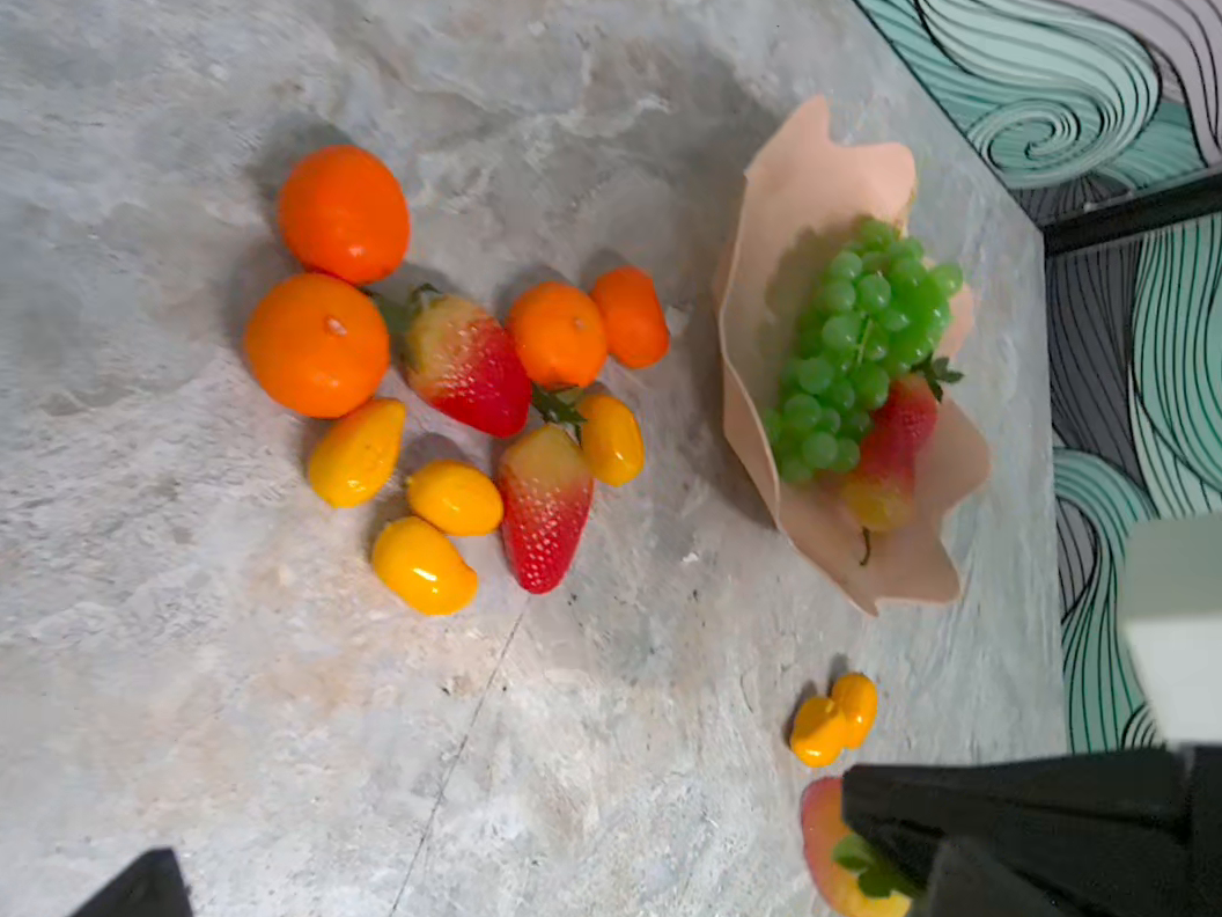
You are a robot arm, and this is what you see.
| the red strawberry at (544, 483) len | 58 mm |
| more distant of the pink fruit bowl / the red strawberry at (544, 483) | the pink fruit bowl |
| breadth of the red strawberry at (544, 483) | 33 mm |
